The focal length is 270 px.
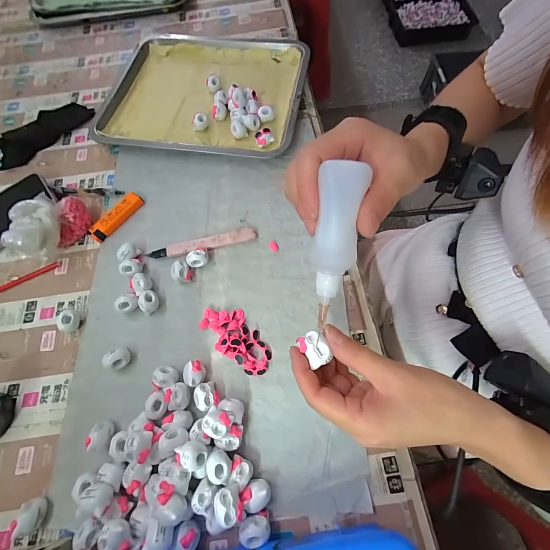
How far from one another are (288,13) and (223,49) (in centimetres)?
16.8

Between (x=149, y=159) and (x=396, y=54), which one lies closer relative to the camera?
(x=149, y=159)

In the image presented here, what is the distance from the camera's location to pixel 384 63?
1.768 m

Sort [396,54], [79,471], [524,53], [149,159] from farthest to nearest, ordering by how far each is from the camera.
[396,54] > [149,159] > [79,471] > [524,53]

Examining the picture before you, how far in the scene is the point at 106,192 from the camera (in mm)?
392

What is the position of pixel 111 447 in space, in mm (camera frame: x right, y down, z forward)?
(-153, 160, 259)

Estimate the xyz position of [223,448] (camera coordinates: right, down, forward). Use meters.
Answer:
(-0.046, 0.157, 0.251)

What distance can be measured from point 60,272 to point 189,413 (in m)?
0.253

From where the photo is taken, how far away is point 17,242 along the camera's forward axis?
0.306 meters

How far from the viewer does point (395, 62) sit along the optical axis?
1.769m

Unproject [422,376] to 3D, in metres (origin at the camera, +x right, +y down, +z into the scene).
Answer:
(0.093, 0.065, 0.174)

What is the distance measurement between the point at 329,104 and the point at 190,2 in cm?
120.2

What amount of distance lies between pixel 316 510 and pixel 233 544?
7.6cm

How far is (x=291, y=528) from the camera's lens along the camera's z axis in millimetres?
240

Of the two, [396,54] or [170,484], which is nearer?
[170,484]

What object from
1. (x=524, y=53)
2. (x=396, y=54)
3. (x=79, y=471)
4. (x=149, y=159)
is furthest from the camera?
(x=396, y=54)

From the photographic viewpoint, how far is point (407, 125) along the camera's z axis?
258 millimetres

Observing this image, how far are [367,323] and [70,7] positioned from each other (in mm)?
812

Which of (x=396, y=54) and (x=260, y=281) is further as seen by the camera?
(x=396, y=54)

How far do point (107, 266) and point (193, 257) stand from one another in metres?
0.119

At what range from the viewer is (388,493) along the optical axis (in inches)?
9.61

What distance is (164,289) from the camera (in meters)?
0.337

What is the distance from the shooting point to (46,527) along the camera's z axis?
25.5cm
